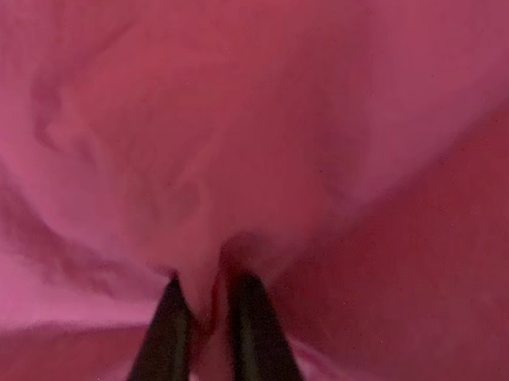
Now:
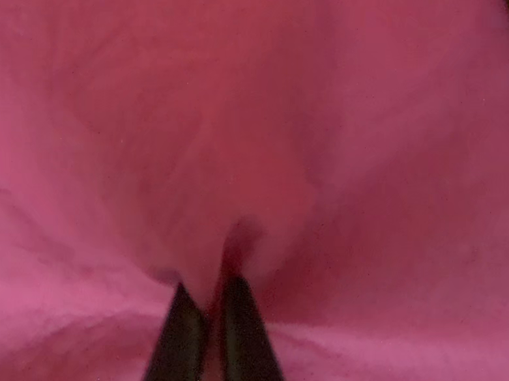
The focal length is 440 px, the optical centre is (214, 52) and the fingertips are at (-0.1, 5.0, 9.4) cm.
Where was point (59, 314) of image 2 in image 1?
[37, 319]
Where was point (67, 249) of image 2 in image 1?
[50, 251]
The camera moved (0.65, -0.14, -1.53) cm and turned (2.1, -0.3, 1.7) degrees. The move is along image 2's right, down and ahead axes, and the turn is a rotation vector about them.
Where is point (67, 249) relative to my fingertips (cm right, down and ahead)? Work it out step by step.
In image 1: (50, 251)
Lens distortion: small
Corrected for the turn = (50, 251) rotated by (-2.1, 0.3, -1.7) degrees = (56, 275)
Shift in y = 275 − 249 = 26 px
Pixels from centre = 275 − 52 = 223 px
Depth = (focal length × move down − pixels from centre × move ahead) / shift = (440 × (-0.14) − 223 × (-1.53)) / 26 = (-61.6 − (-341.19)) / 26 = 279.59 / 26 = 10.8 cm
Right of the camera ≈ -3.6 cm
Down from the camera ≈ 4.5 cm
Offset = (right, down, depth) − fingertips = (-3.6, 4.5, 10.8) − (-0.1, 5.0, 9.4) = (-3.5, -0.5, 1.4) cm
Between the fingers? maybe
